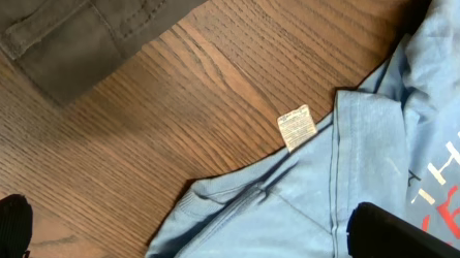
[request] How big is the sideways gap from the hand to the cloth at column 412, row 151, and which way? I need it in mm.
[reply] right 188 millimetres
[request] Looking down the gripper's axis, how far ahead of the tips is the cloth at column 412, row 151? I need it in mm.
[reply] around 164 millimetres
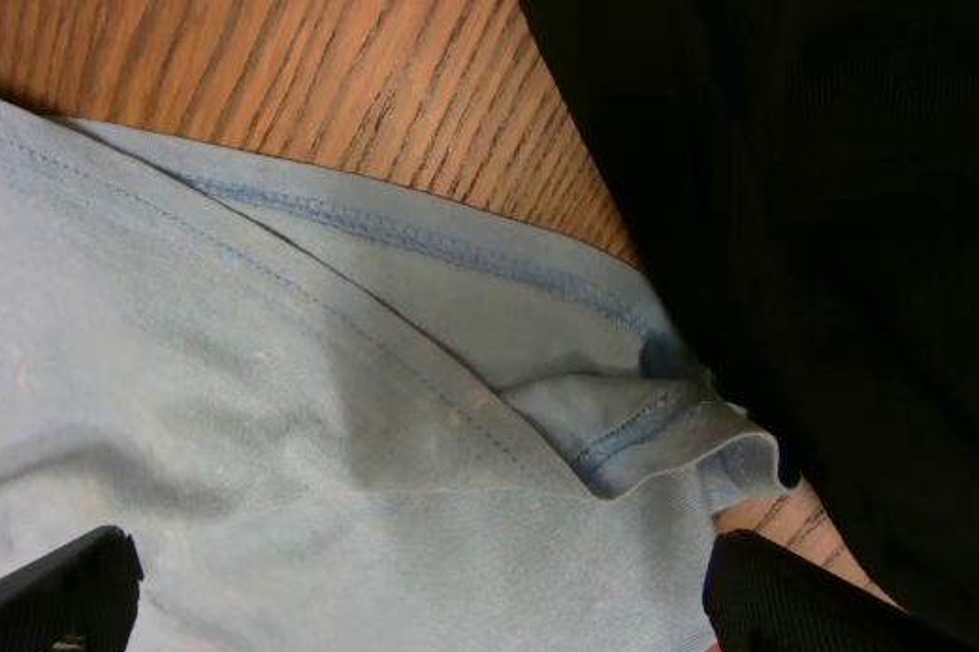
[request] How big is the sideways gap from the hand to the black garment at column 806, row 129, and which way? I need it in mm.
[reply] right 78 millimetres
[request] Looking down the gripper's axis, how far ahead of the tips is the black garment at column 806, row 129? I need it in mm.
[reply] around 58 millimetres
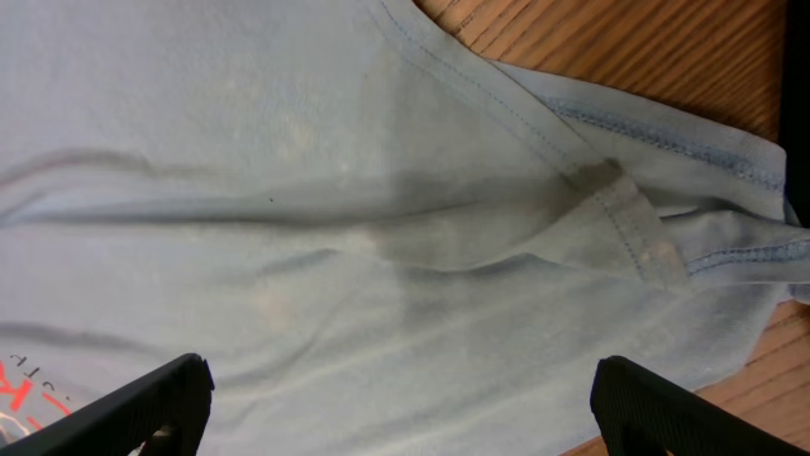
[request] How big is the sideways gap from the hand to the cloth at column 386, row 217, and which way? I need it in mm.
[reply] left 8 millimetres
[request] Looking down the gripper's axis, how far ahead of the tips is the cloth at column 386, row 217? I need it in mm.
[reply] around 107 millimetres
